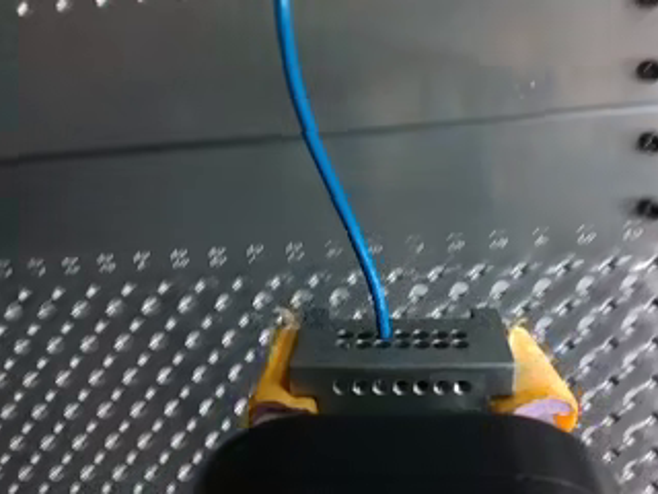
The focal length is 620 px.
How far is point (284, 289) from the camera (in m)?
0.312
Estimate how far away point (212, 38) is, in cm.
28.2
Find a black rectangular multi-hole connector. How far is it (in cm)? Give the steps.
Position in the image: (441, 369)
Opposite edges: (290, 361), (513, 361)
Size in pixels = 513 - 290 = 223 px
Physical size ~ 4.1 cm
Distance = focal length * physical size / size in pixels = 620 * 4.1 / 223 = 11.4 cm
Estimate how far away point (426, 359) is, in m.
0.112
